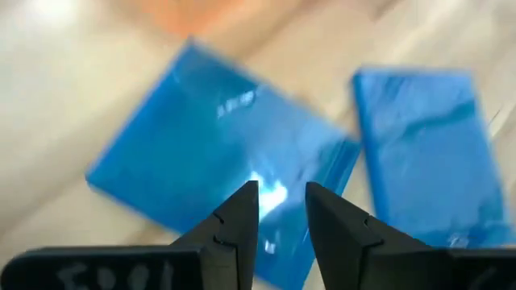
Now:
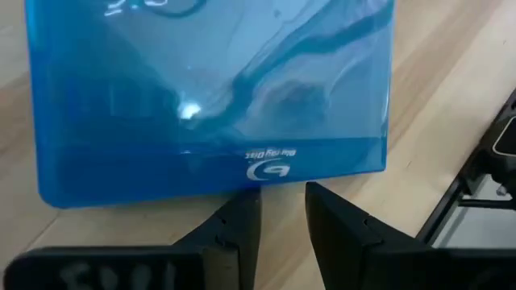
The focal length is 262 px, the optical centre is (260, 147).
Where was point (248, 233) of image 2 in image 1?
on the gripper
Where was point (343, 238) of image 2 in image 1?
on the gripper
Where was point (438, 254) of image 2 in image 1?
on the gripper
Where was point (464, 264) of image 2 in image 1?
on the gripper
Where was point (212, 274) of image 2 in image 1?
on the gripper
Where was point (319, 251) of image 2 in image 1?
on the gripper
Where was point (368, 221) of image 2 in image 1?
on the gripper
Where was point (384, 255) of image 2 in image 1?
on the gripper
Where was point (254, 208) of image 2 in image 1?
on the gripper
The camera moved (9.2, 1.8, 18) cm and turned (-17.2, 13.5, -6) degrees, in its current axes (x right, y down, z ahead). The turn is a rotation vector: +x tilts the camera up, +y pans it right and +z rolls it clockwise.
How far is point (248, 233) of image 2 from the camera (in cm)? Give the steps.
Match in image 1: it moves with the camera, so can't triangulate
Depth by eye ≈ 7.0 cm
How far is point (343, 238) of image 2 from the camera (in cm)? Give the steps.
Match in image 1: it moves with the camera, so can't triangulate
Depth by eye ≈ 7.0 cm
